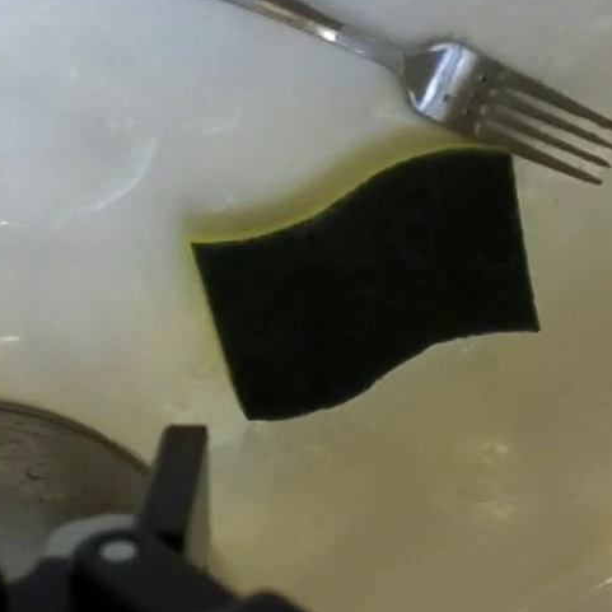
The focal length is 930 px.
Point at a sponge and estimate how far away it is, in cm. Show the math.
Position in the image: (389, 276)
Endpoints: (218, 339), (520, 227)
Apparent size = sqrt((520 - 218)**2 + (339 - 227)**2) = 322 px
Real size ~ 11.9 cm
Depth = focal length * real size / apparent size = 930 * 11.9 / 322 = 34.4 cm
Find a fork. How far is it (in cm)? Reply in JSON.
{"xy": [473, 96], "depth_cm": 32.9}
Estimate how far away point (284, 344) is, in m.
0.349
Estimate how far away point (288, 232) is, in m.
0.337
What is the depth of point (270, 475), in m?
0.378
